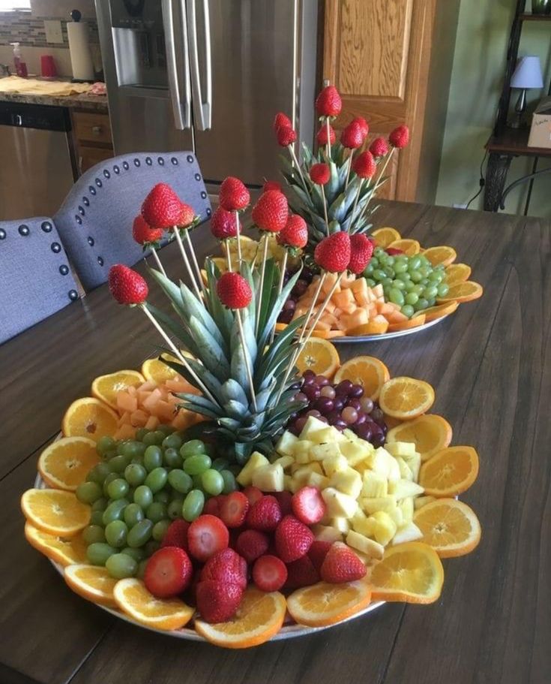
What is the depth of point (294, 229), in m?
0.818
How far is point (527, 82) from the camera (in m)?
2.900
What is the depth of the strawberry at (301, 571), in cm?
70.7
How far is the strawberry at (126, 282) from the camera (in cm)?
72.9
